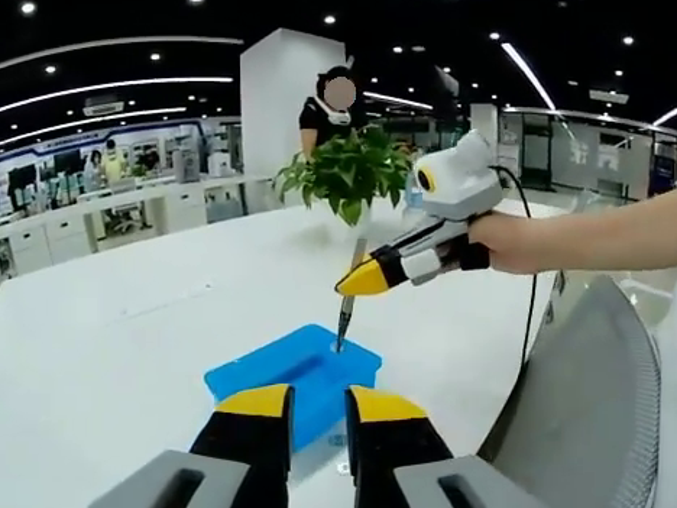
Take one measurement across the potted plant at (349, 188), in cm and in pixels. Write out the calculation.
Physical span: about 23.6 cm
Opposite edges: (328, 141), (361, 216)
Apparent span = sqrt((361 - 328)^2 + (216 - 141)^2) = 82 px
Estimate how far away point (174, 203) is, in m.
2.554
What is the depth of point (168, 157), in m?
5.217
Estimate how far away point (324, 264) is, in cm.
74.5
